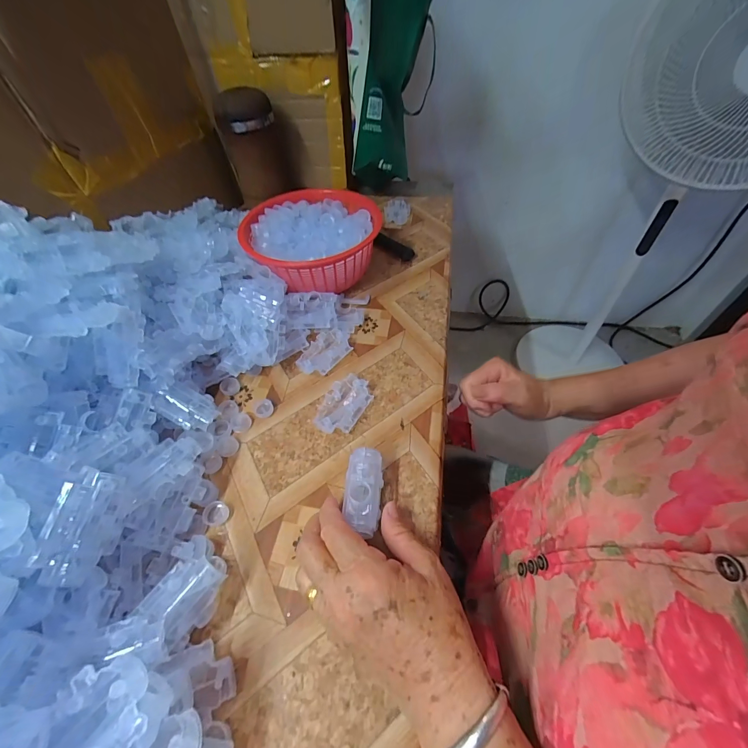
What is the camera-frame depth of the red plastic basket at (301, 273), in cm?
50.1
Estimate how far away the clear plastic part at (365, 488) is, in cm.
28.6
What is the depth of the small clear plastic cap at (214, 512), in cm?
30.8
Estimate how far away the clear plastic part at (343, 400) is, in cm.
37.0
